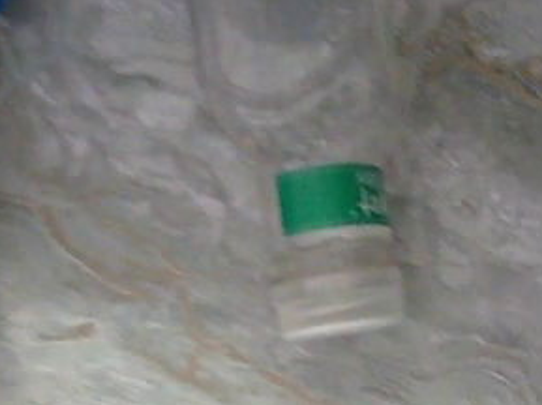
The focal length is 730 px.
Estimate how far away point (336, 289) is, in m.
0.215
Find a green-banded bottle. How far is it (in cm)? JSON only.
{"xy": [334, 209], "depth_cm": 21.4}
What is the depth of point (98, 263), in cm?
27.9
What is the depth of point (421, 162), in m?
0.257
